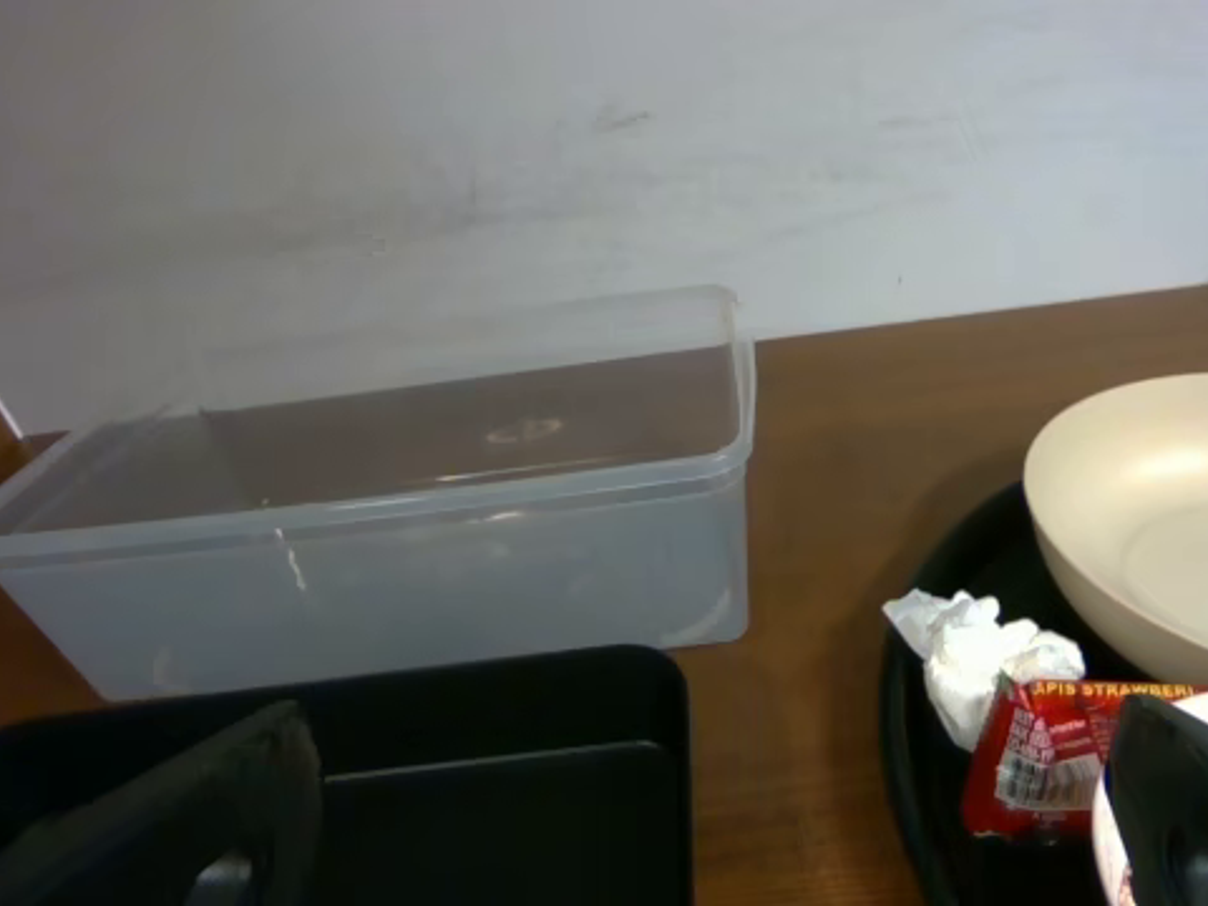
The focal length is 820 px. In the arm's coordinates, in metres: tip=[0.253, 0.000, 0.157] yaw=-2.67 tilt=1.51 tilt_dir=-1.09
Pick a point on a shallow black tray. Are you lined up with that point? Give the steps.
Shallow black tray: pixel (972, 869)
Going straight down, the gripper lands: below the image
Offset right in the image ≈ 0.057 m
Offset up in the image ≈ 0.088 m
Image right, in the arm's axes = (cos(yaw), sin(yaw)) = (cos(-2.67), sin(-2.67)) = (-0.891, -0.454)
Image up, in the arm's axes = (-sin(yaw), cos(yaw)) = (0.454, -0.891)
Move = offset right × image right + offset up × image up = 0.057 × (-0.891, -0.454) + 0.088 × (0.454, -0.891) = (-0.011, -0.104) m
Target = tip + move = (0.253, 0.000) + (-0.011, -0.104) = (0.242, -0.104) m
Distance to move = √((-0.011)² + (-0.104)²) = 0.105 m
Lined up (within 0.02 m)? 0.105 ≥ 0.02, so no
